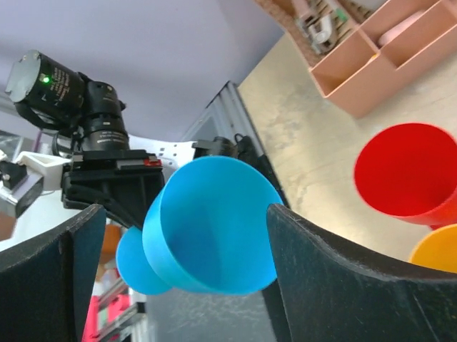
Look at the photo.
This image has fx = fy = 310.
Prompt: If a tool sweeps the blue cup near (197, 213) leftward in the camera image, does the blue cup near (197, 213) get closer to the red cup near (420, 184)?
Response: no

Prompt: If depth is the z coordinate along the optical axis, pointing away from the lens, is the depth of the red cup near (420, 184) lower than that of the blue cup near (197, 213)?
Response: no

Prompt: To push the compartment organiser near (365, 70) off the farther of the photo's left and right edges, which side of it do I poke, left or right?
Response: right

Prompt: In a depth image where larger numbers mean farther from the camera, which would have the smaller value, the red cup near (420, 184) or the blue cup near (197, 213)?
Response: the blue cup

